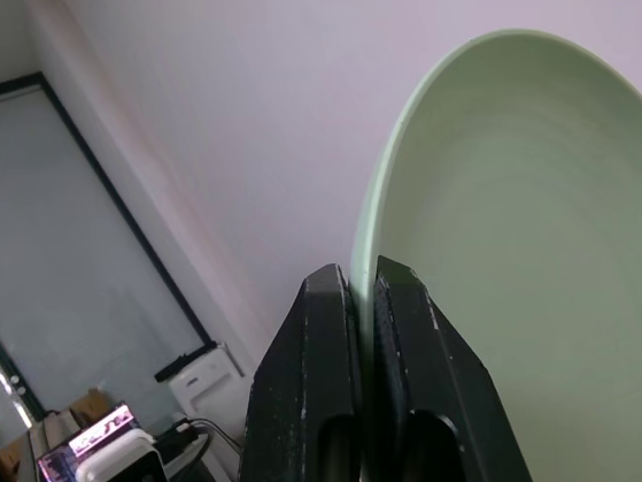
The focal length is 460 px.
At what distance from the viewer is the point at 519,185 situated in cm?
15.2

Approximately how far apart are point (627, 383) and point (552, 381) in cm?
3.8

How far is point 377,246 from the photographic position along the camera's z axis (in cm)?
8.3

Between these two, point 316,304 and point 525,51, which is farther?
point 525,51

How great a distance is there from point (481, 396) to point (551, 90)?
0.128 meters

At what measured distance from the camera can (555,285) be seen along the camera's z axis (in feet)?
0.502

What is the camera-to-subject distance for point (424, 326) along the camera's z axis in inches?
2.74

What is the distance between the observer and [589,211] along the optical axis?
17.0 cm

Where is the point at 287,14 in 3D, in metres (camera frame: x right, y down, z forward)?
(-0.061, -0.417, 0.836)

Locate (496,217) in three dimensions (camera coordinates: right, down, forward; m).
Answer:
(0.055, -0.007, 0.142)

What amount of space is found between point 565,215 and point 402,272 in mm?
112

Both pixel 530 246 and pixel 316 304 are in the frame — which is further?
pixel 530 246

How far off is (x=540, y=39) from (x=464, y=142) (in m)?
0.040

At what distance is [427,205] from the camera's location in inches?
4.88

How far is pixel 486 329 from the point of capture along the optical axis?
0.423 ft

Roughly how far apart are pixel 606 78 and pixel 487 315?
0.097m

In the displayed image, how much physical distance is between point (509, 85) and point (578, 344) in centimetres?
8.8

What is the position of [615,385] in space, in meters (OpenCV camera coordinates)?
(0.101, 0.050, 0.155)

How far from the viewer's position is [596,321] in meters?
0.161

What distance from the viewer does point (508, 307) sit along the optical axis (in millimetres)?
137

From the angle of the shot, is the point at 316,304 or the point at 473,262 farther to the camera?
the point at 473,262
